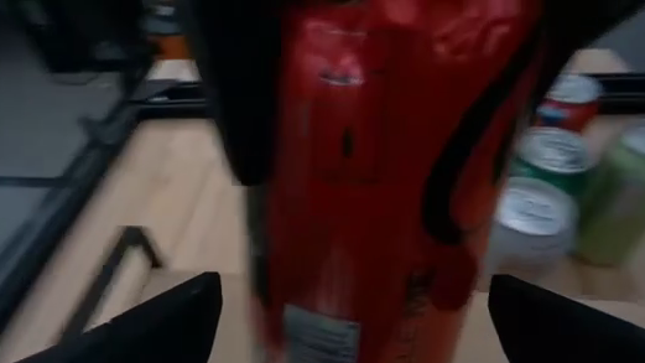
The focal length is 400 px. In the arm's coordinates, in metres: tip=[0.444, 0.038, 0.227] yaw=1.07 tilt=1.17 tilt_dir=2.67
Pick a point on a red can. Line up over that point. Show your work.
Red can: at (404, 97)
Spot straight below the gripper: (360, 294)
Error right in the picture ≈ 0.009 m
Error up in the picture ≈ -0.001 m
Picture right, in the arm's axes = (cos(yaw), sin(yaw)) = (cos(1.07), sin(1.07)) = (0.480, 0.877)
Picture up, in the arm's axes = (-sin(yaw), cos(yaw)) = (-0.877, 0.480)
Move = error right × picture right + error up × picture up = 0.009 × (0.480, 0.877) + (-0.001) × (-0.877, 0.480) = (0.005, 0.007) m
New position = tip + move = (0.444, 0.038) + (0.005, 0.007) = (0.449, 0.045) m
Distance to move = √(0.005² + 0.007²) = 0.009 m
Lined up before the move (within 0.02 m)? 0.009 < 0.02, so yes
